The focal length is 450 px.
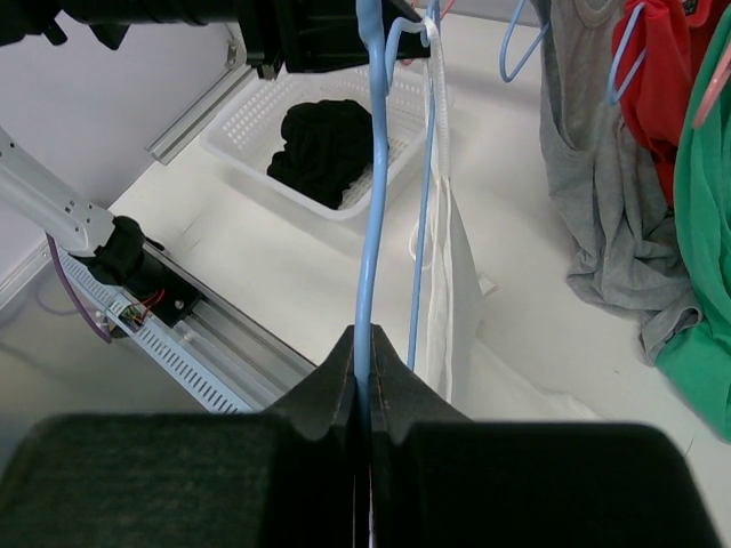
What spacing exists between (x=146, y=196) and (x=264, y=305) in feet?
1.26

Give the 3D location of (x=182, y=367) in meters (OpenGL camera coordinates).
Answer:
(-0.264, -0.125, -0.635)

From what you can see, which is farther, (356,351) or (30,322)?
(30,322)

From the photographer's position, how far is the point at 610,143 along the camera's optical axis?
1.607 ft

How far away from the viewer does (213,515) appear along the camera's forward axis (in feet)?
0.10

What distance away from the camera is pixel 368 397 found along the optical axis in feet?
0.28

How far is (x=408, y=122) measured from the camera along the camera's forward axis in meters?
0.72

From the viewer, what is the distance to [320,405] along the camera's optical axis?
80mm

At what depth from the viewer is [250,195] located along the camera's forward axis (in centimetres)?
76.9

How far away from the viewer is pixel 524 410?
49.7 cm

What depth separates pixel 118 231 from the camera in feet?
1.98

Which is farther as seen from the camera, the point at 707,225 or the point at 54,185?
the point at 54,185

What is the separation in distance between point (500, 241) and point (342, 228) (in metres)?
0.23

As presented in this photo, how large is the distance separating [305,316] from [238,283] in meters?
0.14

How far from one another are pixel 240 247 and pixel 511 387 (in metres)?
0.46

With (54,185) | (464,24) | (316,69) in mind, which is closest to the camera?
(316,69)

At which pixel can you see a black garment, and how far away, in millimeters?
[326,142], 636 millimeters

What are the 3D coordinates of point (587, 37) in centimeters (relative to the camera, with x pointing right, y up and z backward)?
(20.7, 22.8, -41.4)
